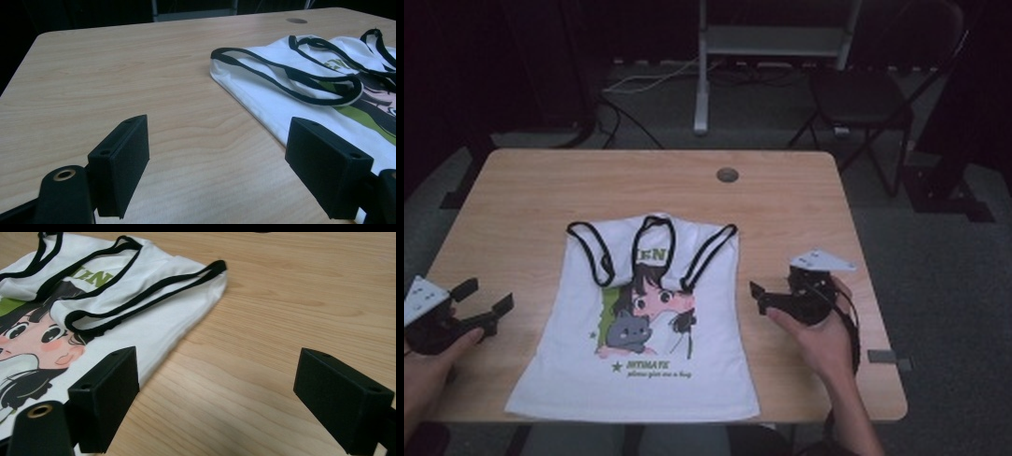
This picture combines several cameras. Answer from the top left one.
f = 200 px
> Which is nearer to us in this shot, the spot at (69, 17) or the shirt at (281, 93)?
Pretty sure it's the shirt at (281, 93).
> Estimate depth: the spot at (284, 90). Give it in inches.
The camera is 9.0 in from the spot at (284, 90).
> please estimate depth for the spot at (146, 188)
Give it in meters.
About 0.141 m.
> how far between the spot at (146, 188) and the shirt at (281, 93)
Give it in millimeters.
I get 175 mm.
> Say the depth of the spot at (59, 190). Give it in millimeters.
Somewhere near 54 mm.
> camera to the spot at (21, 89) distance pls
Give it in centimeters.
Approximately 23.3 cm.
